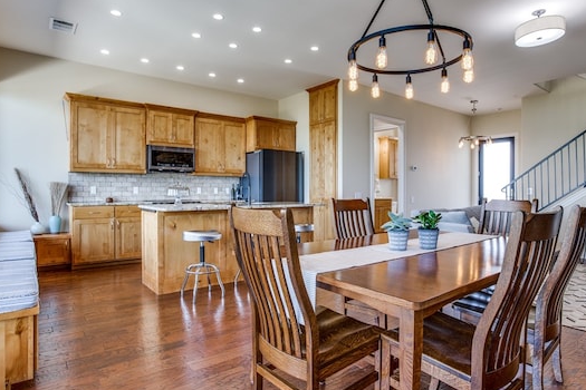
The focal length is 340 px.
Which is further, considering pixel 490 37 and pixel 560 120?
pixel 560 120

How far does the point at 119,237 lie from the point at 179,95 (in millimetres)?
2666

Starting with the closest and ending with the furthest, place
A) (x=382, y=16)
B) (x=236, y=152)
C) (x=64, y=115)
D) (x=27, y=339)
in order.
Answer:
1. (x=27, y=339)
2. (x=382, y=16)
3. (x=64, y=115)
4. (x=236, y=152)

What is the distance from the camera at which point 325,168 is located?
5963 mm

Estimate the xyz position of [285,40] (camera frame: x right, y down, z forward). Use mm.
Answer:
(-84, -1901, 4253)

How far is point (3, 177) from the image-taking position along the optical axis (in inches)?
197

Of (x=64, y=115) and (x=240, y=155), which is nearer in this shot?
(x=64, y=115)

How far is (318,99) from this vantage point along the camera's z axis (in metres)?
6.14

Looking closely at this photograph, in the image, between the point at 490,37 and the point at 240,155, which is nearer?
the point at 490,37

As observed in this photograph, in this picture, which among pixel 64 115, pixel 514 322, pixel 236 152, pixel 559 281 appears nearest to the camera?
pixel 514 322

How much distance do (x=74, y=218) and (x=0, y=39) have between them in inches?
96.8

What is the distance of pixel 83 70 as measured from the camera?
18.1ft

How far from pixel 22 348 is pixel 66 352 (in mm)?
497

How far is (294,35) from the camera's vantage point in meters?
4.08

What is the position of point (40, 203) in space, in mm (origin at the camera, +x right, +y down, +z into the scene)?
(-3610, 119, 5222)

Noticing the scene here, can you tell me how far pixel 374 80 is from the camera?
2874 millimetres

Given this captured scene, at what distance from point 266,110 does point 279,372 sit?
5.82 metres

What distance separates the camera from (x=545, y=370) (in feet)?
6.87

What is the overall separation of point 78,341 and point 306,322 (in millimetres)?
2179

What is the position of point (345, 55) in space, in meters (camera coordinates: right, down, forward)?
(0.72, -1.88, 4.59)

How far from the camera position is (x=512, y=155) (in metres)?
7.94

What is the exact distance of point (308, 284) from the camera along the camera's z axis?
1.61 metres

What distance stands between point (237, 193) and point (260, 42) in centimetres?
312
